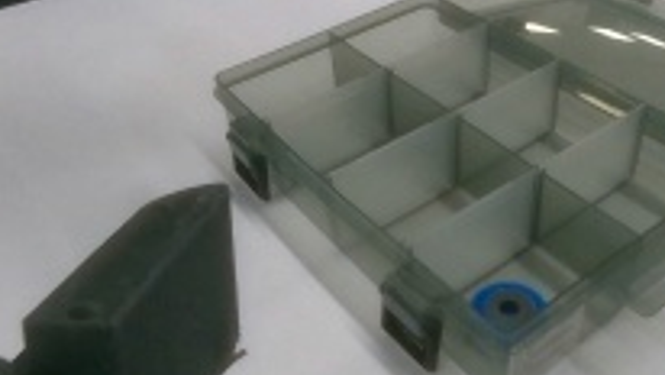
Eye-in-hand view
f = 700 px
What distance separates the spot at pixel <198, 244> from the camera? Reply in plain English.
Depth: 8.3 centimeters.
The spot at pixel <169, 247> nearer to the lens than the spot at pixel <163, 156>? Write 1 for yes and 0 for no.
1
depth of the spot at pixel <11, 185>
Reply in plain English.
Maybe 35.8 centimeters.
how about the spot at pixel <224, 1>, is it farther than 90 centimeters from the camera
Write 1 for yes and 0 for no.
0
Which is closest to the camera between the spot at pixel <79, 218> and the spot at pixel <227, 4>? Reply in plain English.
The spot at pixel <79, 218> is nearer the lens.
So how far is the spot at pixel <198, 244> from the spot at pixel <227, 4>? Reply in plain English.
My estimate is 43.2 centimeters.
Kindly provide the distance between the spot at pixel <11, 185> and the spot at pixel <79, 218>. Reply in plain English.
approx 4.9 centimeters
